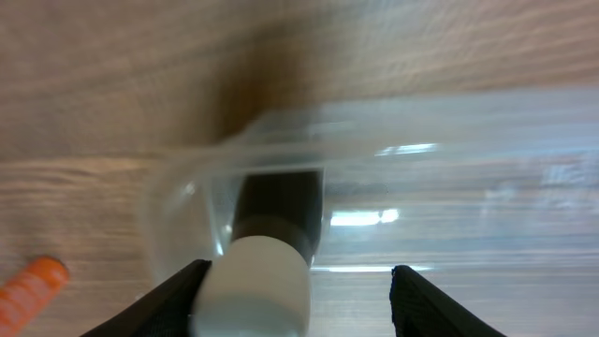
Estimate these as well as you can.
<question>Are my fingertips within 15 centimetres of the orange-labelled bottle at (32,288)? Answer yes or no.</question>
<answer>No.</answer>
